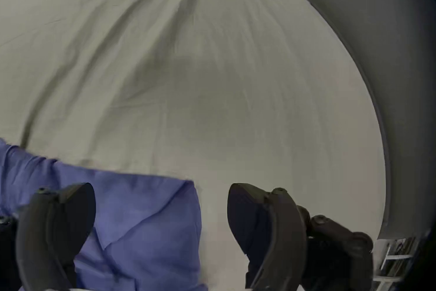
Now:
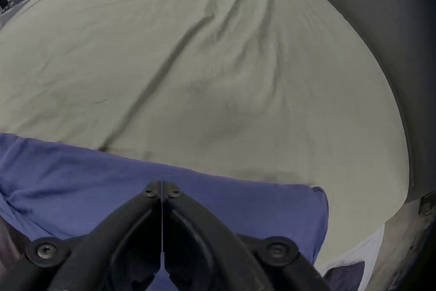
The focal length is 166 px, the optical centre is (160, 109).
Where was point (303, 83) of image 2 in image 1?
[198, 192]
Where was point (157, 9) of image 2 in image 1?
[20, 60]
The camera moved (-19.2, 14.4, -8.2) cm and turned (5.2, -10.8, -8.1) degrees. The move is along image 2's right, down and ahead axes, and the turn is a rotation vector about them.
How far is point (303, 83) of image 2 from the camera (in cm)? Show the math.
Match in image 1: (198, 192)
Lens distortion: too large to triangulate
Estimated depth: about 21.3 cm
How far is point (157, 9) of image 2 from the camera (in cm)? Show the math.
Match in image 1: (20, 60)
Lens distortion: too large to triangulate
Estimated depth: about 36.2 cm
